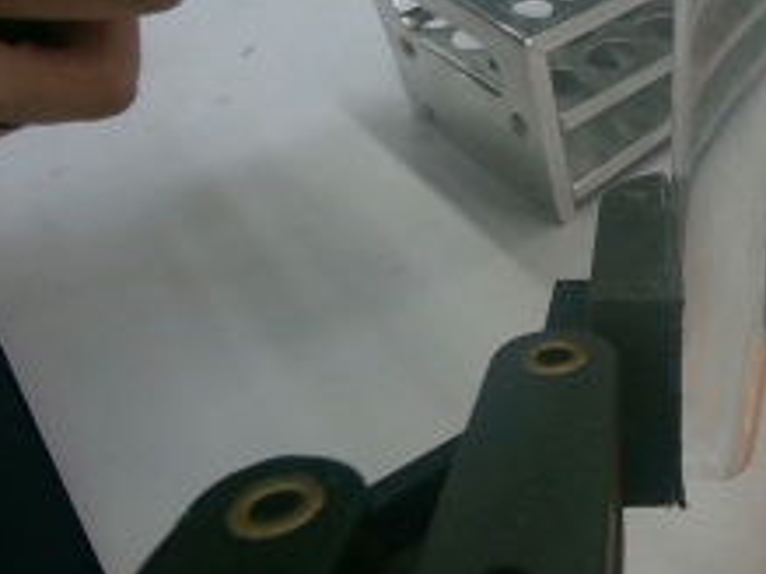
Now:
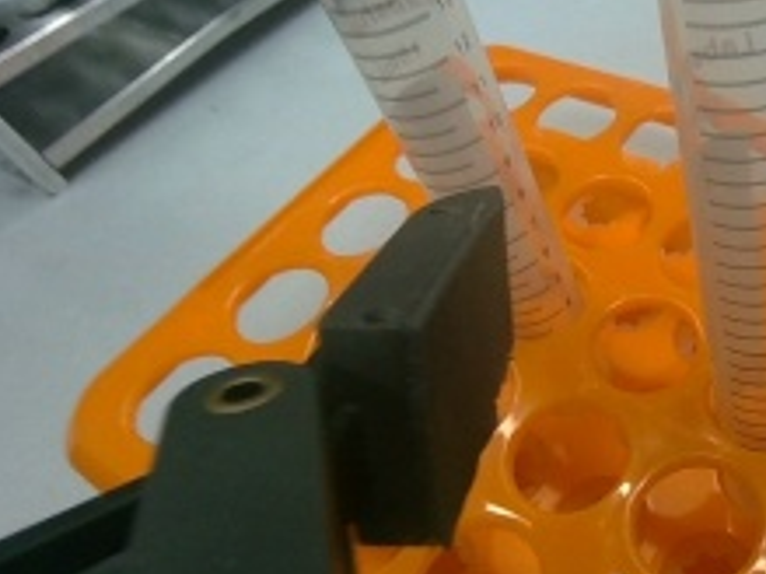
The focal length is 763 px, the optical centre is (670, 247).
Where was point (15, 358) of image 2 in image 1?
hidden
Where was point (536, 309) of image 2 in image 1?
out of view
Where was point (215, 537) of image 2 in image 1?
on the gripper
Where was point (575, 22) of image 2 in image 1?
out of view
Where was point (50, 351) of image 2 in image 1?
hidden
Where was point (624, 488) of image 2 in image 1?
out of view
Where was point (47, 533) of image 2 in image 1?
on the gripper
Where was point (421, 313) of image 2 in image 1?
on the gripper
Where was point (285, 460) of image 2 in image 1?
on the gripper
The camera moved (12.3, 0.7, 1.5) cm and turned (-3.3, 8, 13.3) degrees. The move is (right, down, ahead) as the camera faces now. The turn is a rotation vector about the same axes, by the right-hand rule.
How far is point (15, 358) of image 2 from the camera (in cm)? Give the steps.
Same point in image 1: hidden, so can't triangulate
Depth by eye ≈ 20.2 cm
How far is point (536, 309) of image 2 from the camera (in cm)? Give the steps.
Same point in image 1: out of view, so can't triangulate
Depth by eye ≈ 12.8 cm
